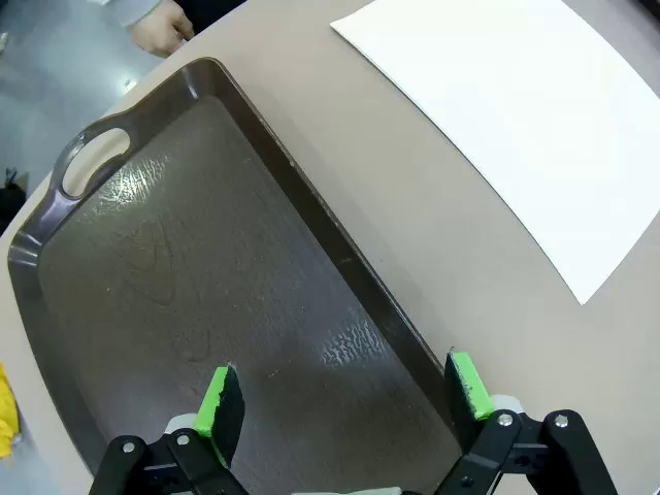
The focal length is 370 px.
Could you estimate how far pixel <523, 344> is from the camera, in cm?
22 cm
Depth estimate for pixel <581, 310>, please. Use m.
0.22 m
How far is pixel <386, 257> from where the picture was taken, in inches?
10 in
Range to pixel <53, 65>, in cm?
153 cm
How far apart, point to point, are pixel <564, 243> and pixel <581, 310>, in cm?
5 cm
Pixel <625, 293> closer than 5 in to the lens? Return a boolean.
false
